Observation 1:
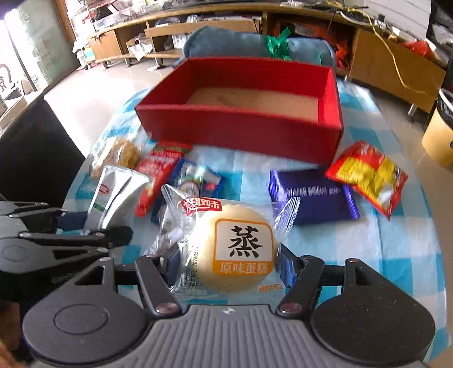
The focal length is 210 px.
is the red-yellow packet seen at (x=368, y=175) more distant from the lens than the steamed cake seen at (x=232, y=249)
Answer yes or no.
Yes.
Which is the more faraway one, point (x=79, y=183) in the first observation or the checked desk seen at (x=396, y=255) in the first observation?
point (x=79, y=183) in the first observation
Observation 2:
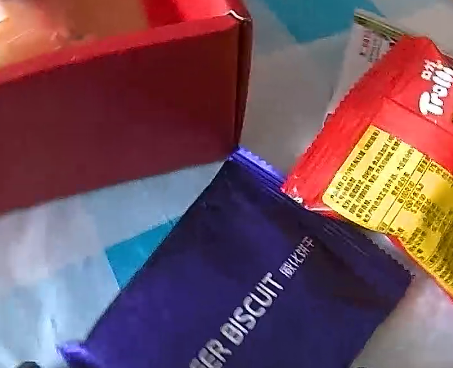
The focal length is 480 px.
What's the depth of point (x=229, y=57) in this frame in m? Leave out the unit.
0.128
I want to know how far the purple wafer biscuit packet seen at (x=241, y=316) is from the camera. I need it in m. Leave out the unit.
0.140
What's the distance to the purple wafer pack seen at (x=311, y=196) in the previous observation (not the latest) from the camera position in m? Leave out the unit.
0.223
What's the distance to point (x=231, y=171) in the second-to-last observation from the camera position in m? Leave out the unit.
0.268
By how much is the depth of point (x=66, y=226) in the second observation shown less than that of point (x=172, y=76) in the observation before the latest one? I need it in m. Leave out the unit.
0.161
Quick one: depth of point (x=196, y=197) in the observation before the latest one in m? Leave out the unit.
0.115
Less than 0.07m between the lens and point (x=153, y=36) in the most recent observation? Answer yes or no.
No.
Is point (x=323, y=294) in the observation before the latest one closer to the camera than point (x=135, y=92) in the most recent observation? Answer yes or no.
No.
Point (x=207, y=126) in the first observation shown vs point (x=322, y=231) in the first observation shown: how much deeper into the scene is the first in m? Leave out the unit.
0.049
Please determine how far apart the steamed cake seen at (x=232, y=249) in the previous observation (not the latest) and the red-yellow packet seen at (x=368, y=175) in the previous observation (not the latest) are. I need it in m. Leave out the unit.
0.193
